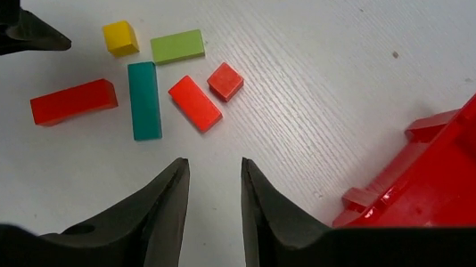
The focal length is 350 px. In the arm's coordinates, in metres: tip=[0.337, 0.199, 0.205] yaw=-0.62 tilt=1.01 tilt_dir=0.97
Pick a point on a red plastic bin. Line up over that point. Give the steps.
Red plastic bin: pixel (452, 176)
Going straight down, the gripper lands at: (231, 168)
Offset right in the picture ≈ 0.210 m
Offset up in the picture ≈ -0.006 m
Picture right, in the arm's axes = (cos(yaw), sin(yaw)) = (cos(-0.62), sin(-0.62)) = (0.814, -0.581)
Picture up, in the arm's axes = (-sin(yaw), cos(yaw)) = (0.581, 0.814)
Move = offset right × picture right + offset up × picture up = 0.210 × (0.814, -0.581) + (-0.006) × (0.581, 0.814) = (0.167, -0.127) m
Goal = tip + move = (0.337, 0.199) + (0.167, -0.127) = (0.504, 0.072) m
Distance to move = √(0.167² + (-0.127)²) = 0.210 m
Lined up to begin with (within 0.02 m)? 0.210 ≥ 0.02, so no
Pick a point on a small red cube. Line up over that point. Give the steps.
Small red cube: pixel (225, 82)
Going straight down, the gripper lands at: (231, 168)
Offset right in the picture ≈ -0.004 m
Offset up in the picture ≈ 0.080 m
Picture right, in the arm's axes = (cos(yaw), sin(yaw)) = (cos(-0.62), sin(-0.62)) = (0.814, -0.581)
Picture up, in the arm's axes = (-sin(yaw), cos(yaw)) = (0.581, 0.814)
Move = offset right × picture right + offset up × picture up = -0.004 × (0.814, -0.581) + 0.080 × (0.581, 0.814) = (0.043, 0.067) m
Goal = tip + move = (0.337, 0.199) + (0.043, 0.067) = (0.380, 0.266) m
Distance to move = √(0.043² + 0.067²) = 0.080 m
Lined up to begin with (within 0.02 m)? 0.080 ≥ 0.02, so no
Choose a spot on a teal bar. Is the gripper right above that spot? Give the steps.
Teal bar: pixel (143, 82)
Going straight down, the gripper lands at: (231, 168)
Offset right in the picture ≈ -0.086 m
Offset up in the picture ≈ 0.084 m
Picture right, in the arm's axes = (cos(yaw), sin(yaw)) = (cos(-0.62), sin(-0.62)) = (0.814, -0.581)
Picture up, in the arm's axes = (-sin(yaw), cos(yaw)) = (0.581, 0.814)
Move = offset right × picture right + offset up × picture up = -0.086 × (0.814, -0.581) + 0.084 × (0.581, 0.814) = (-0.021, 0.118) m
Goal = tip + move = (0.337, 0.199) + (-0.021, 0.118) = (0.316, 0.317) m
Distance to move = √((-0.021)² + 0.118²) = 0.120 m
Lined up (within 0.02 m)? 0.120 ≥ 0.02, so no
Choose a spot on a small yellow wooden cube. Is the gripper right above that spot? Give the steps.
Small yellow wooden cube: pixel (120, 40)
Going straight down, the gripper lands at: (231, 168)
Offset right in the picture ≈ -0.105 m
Offset up in the picture ≈ 0.122 m
Picture right, in the arm's axes = (cos(yaw), sin(yaw)) = (cos(-0.62), sin(-0.62)) = (0.814, -0.581)
Picture up, in the arm's axes = (-sin(yaw), cos(yaw)) = (0.581, 0.814)
Move = offset right × picture right + offset up × picture up = -0.105 × (0.814, -0.581) + 0.122 × (0.581, 0.814) = (-0.015, 0.160) m
Goal = tip + move = (0.337, 0.199) + (-0.015, 0.160) = (0.322, 0.359) m
Distance to move = √((-0.015)² + 0.160²) = 0.161 m
Lined up (within 0.02 m)? 0.161 ≥ 0.02, so no
